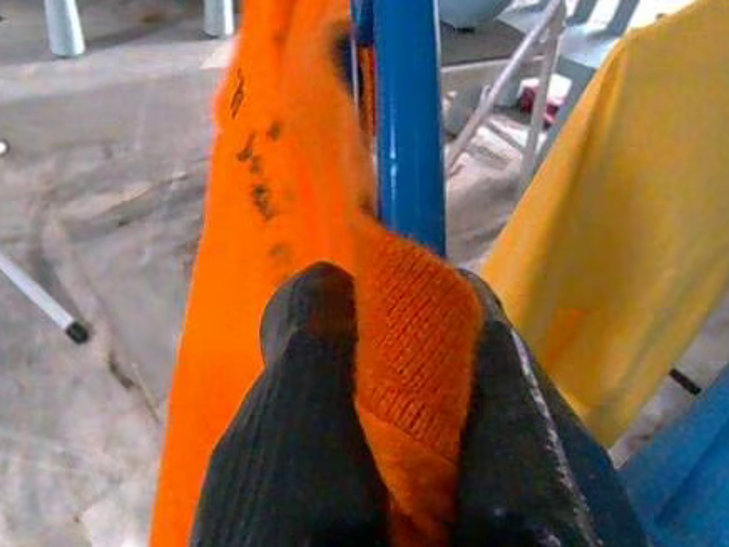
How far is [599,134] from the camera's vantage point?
56.4cm

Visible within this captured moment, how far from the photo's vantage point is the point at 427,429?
61 millimetres

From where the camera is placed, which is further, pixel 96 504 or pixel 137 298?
pixel 137 298

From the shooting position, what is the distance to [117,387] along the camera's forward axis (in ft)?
3.322

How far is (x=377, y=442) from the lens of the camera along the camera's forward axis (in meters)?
0.060

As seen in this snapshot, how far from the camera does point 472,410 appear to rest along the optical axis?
0.208ft

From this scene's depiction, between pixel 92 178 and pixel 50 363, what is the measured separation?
1.612 ft

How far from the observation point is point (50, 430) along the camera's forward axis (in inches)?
37.03

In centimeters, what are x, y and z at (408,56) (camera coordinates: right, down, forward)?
(0.6, -3.0, 9.4)

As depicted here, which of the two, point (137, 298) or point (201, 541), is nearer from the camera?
point (201, 541)

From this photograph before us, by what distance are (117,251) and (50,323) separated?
0.201 meters

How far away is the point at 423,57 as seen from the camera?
0.095 m

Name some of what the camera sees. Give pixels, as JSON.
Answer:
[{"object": "blue hanger bar", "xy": [402, 66]}]

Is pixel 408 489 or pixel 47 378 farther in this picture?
pixel 47 378

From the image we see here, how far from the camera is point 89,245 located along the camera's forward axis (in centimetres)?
122.5

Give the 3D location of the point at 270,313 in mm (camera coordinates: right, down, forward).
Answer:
(-12, 5, 82)

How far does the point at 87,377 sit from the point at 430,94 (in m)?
1.036
